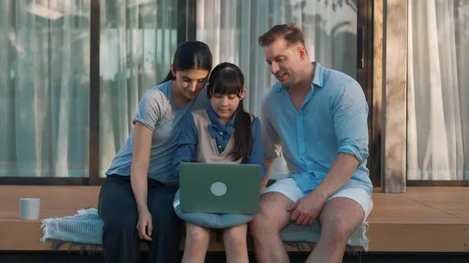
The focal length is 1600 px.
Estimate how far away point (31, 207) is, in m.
8.500
